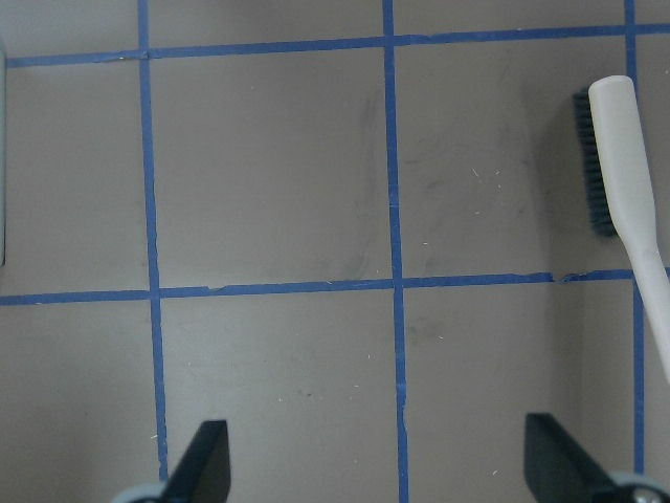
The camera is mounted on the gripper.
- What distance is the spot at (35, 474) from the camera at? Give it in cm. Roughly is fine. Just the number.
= 50
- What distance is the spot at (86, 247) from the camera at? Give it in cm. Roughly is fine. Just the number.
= 48
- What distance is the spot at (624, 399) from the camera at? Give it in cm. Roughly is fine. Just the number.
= 48
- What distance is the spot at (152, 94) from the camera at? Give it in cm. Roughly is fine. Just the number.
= 48
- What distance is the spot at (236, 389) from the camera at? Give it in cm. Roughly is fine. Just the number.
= 49
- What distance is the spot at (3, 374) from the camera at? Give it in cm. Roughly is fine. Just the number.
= 49
